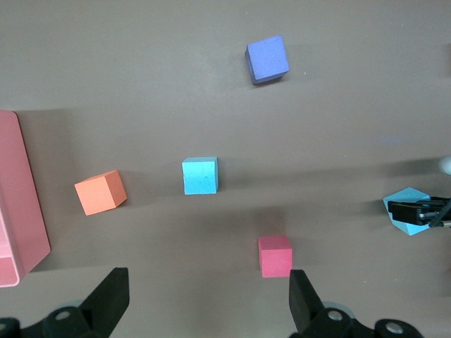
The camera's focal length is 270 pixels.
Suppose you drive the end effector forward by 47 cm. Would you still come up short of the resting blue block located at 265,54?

No

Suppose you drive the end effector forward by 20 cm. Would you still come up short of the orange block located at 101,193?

Yes

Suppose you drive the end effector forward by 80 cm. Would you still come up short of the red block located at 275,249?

No

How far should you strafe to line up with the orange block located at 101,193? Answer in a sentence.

The lateral move that lines the hand up with the orange block located at 101,193 is 22.0 cm left.

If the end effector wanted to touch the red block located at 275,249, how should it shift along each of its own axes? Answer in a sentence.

Measured from the fingertips in the end effector's frame, the red block located at 275,249 lies 10.0 cm right, 11.6 cm down and 34.6 cm forward.

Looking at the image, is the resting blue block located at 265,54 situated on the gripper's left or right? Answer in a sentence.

To reach the resting blue block located at 265,54, the hand has to go right.

